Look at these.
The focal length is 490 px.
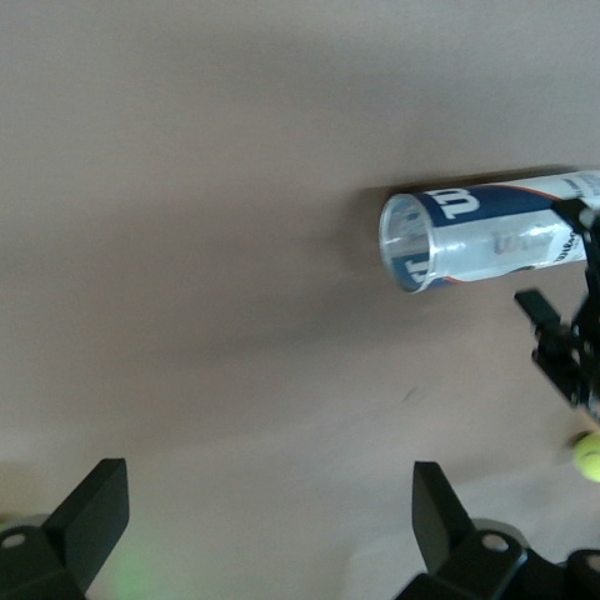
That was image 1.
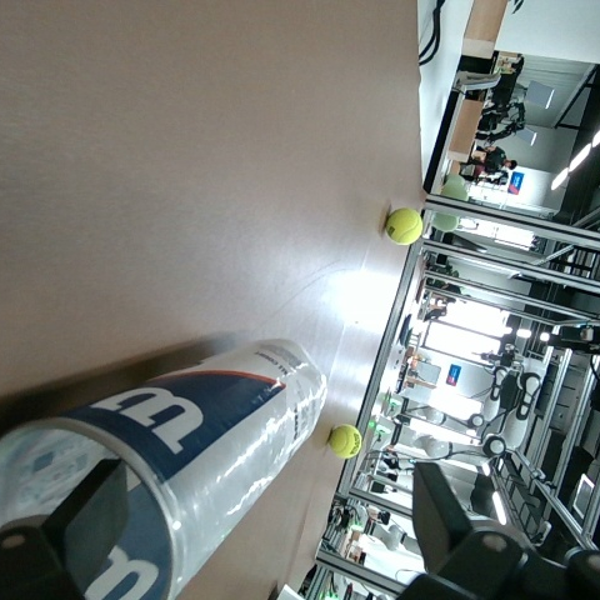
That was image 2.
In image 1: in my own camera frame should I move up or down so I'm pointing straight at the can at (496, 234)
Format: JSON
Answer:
{"result": "up"}
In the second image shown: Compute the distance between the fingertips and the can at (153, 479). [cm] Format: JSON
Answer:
{"result_cm": 3.9}
